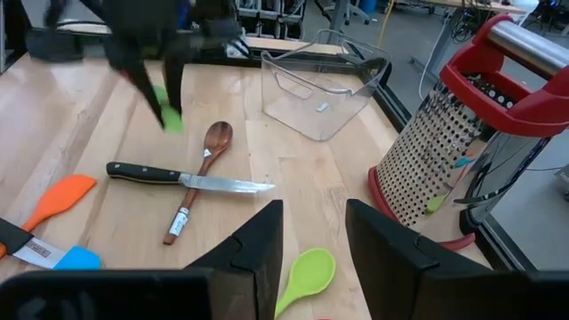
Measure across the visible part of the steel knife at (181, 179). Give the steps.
Actual size ≈ 20.3 cm
Opposite edges: (107, 168), (261, 191)
Size in pixels = √((261 - 107)² + (191 - 168)²) = 156 px
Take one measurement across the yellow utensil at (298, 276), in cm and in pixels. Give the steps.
Actual size ≈ 3.5 cm
Opposite edges: (292, 266), (309, 295)
Size in pixels = √((309 - 292)² + (295 - 266)²) = 34 px
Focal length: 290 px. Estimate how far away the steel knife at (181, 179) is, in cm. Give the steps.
Depth = focal length · actual size / size in pixels = 290 · 20.3 / 156 = 37.7 cm
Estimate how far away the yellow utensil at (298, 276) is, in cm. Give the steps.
Depth = focal length · actual size / size in pixels = 290 · 3.5 / 34 = 29.9 cm
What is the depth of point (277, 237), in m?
0.083
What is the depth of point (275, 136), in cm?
50.2
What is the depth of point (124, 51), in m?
0.258
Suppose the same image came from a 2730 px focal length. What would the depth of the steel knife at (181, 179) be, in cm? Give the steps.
Depth = focal length · actual size / size in pixels = 2730 · 20.3 / 156 = 355.2 cm
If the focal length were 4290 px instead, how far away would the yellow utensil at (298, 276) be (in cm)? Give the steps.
Depth = focal length · actual size / size in pixels = 4290 · 3.5 / 34 = 441.6 cm
